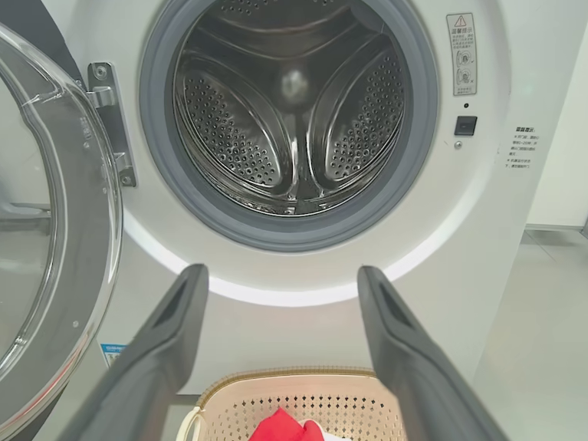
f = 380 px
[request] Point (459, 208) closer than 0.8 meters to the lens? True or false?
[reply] True.
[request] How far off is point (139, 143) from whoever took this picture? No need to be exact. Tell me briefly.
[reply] Depth: 0.43 meters.
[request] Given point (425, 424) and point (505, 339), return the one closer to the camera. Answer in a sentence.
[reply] It looks like point (425, 424) is nearer.
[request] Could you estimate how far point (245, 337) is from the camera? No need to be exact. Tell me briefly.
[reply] Close to 0.53 meters.
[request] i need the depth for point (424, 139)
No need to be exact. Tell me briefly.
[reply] Maybe 0.41 meters.
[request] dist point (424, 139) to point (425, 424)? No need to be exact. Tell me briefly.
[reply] About 0.39 meters, straight-line.
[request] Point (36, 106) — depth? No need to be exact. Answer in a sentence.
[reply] I'd say 0.28 meters.
